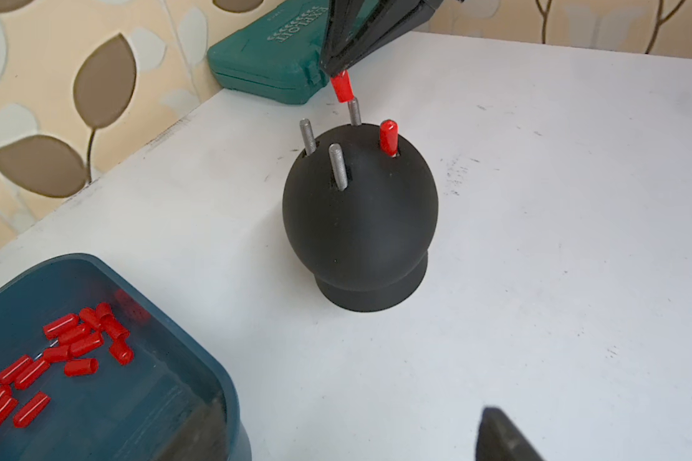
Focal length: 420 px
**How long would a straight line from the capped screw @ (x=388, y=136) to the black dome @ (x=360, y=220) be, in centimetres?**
Straight line: 5.5 centimetres.

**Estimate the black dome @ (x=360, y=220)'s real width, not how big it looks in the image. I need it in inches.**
It's about 4.2 inches across.

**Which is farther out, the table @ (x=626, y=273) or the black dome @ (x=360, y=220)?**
The table is more distant.

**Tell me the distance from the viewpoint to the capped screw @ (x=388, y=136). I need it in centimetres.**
Approximately 27.4 centimetres.

